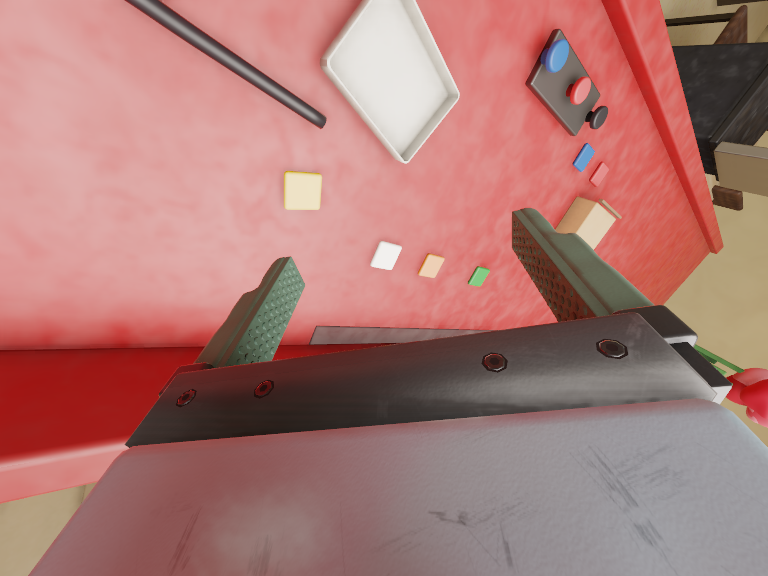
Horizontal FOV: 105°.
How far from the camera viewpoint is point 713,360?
1.030m

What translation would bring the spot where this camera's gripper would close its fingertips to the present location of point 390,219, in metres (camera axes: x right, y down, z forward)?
(0.004, -0.097, 0.343)

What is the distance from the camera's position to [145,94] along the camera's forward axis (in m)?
0.277

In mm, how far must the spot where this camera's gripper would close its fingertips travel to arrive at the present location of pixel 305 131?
291

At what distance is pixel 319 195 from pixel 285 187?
46 mm

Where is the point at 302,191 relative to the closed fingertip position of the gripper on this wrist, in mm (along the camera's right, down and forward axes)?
(-115, -108, 236)

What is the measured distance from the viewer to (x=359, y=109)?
0.357m

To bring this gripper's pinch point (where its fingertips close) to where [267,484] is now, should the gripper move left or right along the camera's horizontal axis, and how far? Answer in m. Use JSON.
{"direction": "left", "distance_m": 0.027}

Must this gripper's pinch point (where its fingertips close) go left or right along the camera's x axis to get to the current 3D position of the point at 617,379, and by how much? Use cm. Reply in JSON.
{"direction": "right", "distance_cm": 3.2}

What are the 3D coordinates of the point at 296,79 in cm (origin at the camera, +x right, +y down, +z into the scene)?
(-9.8, -23.3, 32.9)

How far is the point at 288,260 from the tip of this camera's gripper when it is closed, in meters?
0.057

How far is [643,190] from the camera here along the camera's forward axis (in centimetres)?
91.9

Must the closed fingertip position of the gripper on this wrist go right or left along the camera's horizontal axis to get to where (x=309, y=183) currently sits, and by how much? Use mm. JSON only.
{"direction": "left", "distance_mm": 105}

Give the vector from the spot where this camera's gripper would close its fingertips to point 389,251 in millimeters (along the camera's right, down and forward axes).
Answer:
(2, -46, 366)

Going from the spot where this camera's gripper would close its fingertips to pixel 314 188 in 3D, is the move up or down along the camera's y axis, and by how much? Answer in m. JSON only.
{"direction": "up", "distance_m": 0.114}

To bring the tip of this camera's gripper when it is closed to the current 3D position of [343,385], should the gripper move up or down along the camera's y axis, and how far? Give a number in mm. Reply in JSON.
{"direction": "down", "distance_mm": 39}

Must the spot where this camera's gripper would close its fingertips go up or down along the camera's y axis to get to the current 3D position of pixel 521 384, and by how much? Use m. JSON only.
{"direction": "down", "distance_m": 0.036}

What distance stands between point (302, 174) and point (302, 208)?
44 millimetres

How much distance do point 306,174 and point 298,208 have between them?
0.046m

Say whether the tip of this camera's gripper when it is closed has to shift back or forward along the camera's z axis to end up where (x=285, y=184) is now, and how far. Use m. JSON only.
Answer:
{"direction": "forward", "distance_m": 0.222}
